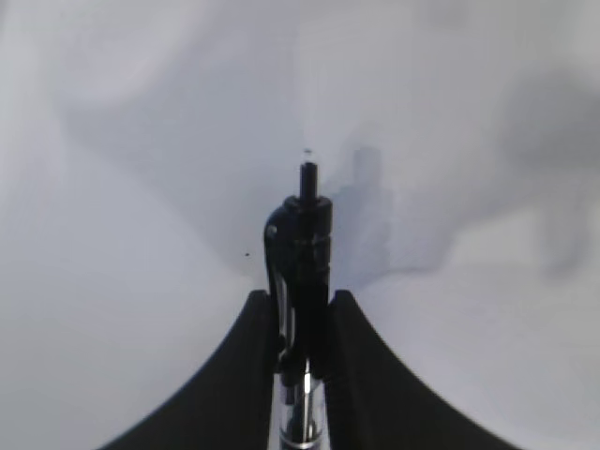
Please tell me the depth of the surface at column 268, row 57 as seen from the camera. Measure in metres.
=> 0.115
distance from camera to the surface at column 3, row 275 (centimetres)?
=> 13.7
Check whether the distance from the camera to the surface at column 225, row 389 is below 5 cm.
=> No
